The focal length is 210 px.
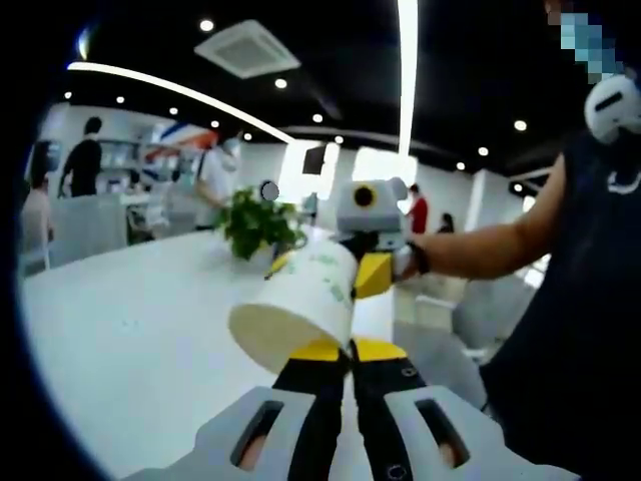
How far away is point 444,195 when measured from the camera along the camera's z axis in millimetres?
5067

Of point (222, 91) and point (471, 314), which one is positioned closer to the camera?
point (471, 314)

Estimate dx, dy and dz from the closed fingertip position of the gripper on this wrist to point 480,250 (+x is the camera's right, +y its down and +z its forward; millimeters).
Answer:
(232, -45, 179)

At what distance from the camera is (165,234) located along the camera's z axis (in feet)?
5.665

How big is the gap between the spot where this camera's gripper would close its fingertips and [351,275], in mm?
35

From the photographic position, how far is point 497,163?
149.83 inches

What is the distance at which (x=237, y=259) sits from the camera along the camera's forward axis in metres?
0.888

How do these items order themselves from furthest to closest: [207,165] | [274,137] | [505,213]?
1. [274,137]
2. [505,213]
3. [207,165]

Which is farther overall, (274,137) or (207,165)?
(274,137)

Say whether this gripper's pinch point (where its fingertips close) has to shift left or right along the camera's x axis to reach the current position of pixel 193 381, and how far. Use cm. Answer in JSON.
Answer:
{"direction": "left", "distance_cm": 27.2}

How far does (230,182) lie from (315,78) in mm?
2340

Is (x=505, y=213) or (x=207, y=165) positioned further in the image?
(x=505, y=213)

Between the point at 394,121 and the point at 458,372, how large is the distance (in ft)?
14.802

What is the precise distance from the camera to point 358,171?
5.483 m

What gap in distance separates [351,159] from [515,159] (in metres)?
4.186

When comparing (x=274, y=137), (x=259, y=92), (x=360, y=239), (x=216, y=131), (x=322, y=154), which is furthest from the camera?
(x=274, y=137)

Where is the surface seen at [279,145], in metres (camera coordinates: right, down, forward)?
(-1.902, -3.060, 5.773)

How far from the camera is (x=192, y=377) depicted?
269mm

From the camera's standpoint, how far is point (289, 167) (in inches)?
232.01

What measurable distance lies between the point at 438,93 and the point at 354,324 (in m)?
3.221

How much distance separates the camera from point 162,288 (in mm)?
487

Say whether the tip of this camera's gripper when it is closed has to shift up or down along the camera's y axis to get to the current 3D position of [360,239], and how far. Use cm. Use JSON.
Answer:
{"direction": "up", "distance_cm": 5.8}

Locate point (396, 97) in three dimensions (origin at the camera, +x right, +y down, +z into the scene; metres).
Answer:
(0.862, -2.399, 2.754)

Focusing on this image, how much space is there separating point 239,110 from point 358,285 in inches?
194.40

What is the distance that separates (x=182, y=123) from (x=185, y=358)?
19.659ft

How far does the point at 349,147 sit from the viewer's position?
5.425 meters

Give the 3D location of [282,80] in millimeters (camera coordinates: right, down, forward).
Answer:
(-792, -2201, 2115)
